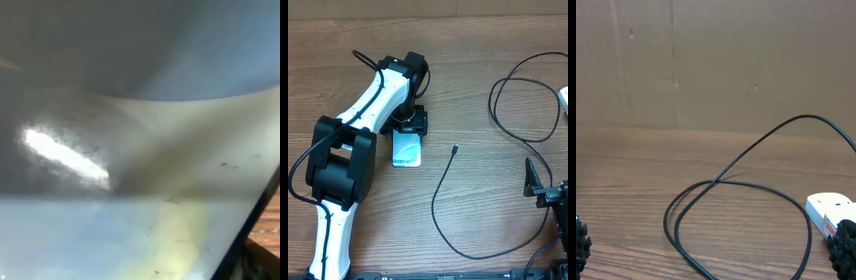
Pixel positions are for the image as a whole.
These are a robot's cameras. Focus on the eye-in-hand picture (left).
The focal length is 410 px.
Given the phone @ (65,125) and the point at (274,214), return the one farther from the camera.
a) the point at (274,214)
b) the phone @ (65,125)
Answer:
a)
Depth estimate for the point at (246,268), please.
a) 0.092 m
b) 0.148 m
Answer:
a)
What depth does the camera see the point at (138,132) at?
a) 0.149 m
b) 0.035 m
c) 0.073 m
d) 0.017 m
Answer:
c)
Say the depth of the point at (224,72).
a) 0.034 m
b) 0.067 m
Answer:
b)
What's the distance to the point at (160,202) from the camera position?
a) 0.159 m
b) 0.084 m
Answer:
b)
